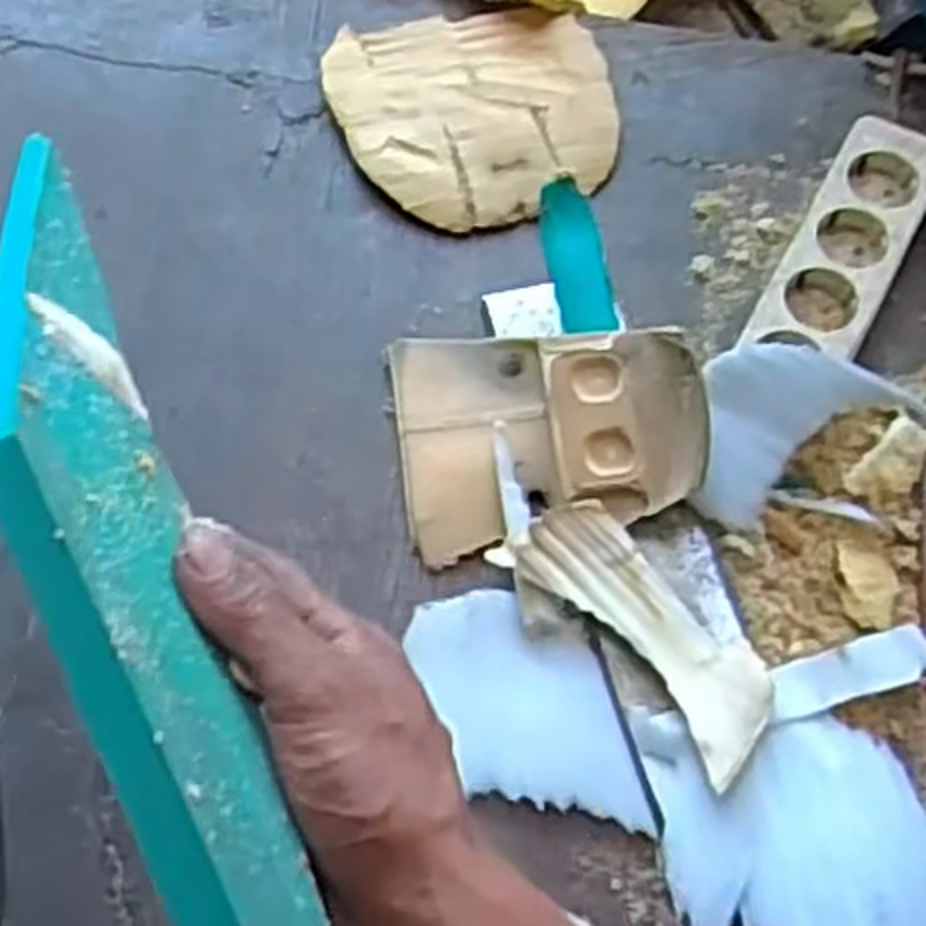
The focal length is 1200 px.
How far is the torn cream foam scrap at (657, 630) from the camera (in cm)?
58.9
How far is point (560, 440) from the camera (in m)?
0.607
